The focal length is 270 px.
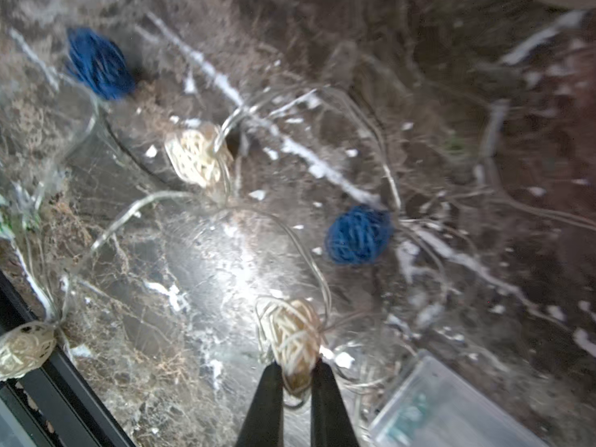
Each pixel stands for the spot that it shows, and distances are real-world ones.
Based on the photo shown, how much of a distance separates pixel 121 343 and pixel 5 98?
164 millimetres

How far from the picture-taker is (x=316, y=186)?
0.498 feet

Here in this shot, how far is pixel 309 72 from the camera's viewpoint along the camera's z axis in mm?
149

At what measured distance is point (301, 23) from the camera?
0.485 feet

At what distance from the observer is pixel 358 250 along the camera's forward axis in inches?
5.36

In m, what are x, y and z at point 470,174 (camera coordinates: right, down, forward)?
(0.090, -0.024, 0.143)

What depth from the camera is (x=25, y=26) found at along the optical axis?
16.5cm

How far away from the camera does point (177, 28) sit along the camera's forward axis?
0.509 ft

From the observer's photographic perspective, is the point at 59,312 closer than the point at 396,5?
No

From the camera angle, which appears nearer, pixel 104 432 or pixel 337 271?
pixel 337 271

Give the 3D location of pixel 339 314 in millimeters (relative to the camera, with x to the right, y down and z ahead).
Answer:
(23, 48, 154)

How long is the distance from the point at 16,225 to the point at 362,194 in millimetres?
222

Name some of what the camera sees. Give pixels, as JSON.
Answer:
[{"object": "clear battery box", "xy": [450, 412]}, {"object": "string light", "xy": [198, 156]}]

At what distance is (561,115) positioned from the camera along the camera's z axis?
13.7cm

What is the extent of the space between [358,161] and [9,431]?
283mm

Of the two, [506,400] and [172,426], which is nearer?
[506,400]

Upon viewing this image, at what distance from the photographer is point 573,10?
13.4 cm

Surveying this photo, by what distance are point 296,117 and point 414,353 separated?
138 millimetres
